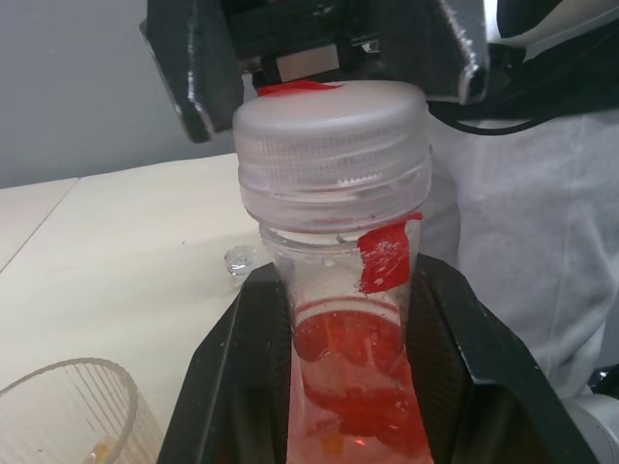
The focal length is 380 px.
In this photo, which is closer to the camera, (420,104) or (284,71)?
(420,104)

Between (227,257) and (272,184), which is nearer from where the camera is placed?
(272,184)

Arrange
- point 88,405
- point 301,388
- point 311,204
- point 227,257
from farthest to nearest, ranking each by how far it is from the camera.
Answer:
point 227,257, point 88,405, point 301,388, point 311,204

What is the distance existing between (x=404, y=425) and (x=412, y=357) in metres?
0.026

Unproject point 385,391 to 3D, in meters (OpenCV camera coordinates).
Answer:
(0.016, 0.035, 0.082)

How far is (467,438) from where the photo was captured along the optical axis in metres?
0.061

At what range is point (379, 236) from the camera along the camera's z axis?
67mm

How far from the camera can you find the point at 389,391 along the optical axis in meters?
0.082

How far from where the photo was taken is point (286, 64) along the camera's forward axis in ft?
0.348

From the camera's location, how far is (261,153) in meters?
0.064

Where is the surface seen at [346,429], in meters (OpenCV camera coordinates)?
(0.009, 0.048, 0.090)

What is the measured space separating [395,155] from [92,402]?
0.592 ft

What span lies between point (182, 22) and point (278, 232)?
40mm

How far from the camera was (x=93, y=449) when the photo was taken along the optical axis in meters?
0.168

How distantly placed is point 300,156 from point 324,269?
0.022 meters

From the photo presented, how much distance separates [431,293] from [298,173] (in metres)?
0.032

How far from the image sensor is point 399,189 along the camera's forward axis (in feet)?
0.212

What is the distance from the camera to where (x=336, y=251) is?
6.8cm

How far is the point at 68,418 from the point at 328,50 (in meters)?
0.182

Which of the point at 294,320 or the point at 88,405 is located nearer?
the point at 294,320

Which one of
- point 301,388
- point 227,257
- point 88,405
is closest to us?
point 301,388

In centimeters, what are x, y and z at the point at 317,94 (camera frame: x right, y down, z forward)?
(0.1, -2.4, 6.8)

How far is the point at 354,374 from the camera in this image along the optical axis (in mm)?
84
